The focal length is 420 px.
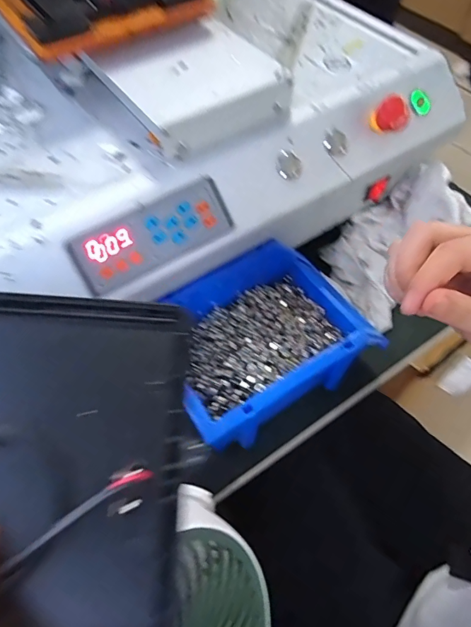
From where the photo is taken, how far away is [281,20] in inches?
16.72

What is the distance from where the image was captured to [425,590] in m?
0.414

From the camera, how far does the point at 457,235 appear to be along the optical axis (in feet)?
0.821

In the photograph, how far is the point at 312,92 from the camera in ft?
1.175

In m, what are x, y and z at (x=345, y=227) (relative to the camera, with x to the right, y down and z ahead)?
(0.116, -0.091, 0.444)

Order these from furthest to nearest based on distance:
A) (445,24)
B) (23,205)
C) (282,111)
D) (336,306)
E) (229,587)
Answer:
(445,24)
(336,306)
(282,111)
(23,205)
(229,587)

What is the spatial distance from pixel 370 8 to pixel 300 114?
56.40 inches

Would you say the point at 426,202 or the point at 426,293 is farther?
the point at 426,202

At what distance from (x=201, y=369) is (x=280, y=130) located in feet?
0.658

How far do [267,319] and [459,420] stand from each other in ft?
2.191

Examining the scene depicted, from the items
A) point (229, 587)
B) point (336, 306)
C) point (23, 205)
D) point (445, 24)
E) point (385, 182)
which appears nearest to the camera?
point (229, 587)

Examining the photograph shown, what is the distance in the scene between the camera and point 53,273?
0.271m

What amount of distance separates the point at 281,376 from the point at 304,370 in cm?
4.4

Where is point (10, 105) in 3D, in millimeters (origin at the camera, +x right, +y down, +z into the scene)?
(-190, -176, 350)

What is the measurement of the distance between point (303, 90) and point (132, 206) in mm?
188

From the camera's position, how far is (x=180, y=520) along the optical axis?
21.2cm

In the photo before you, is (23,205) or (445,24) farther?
(445,24)

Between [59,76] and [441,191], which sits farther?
[441,191]

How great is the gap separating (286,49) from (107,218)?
238 millimetres

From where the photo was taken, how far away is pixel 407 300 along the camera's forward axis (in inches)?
9.36

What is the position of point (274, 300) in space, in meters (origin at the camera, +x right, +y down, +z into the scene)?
(0.035, -0.012, 0.379)

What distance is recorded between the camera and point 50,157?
0.309 meters

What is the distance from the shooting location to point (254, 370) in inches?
13.33
